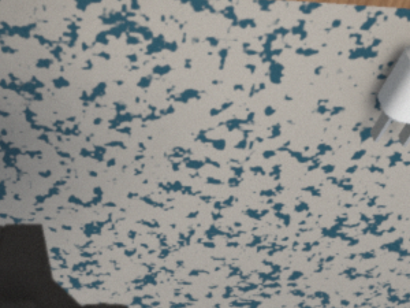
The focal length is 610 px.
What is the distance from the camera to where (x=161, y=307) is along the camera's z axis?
36.1cm

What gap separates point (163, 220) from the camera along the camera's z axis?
30.3cm

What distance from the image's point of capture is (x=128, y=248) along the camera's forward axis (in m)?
0.318

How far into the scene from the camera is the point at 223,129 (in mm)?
261

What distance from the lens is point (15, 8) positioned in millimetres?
211

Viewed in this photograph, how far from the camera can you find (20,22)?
21.5 cm

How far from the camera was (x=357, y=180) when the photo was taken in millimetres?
291
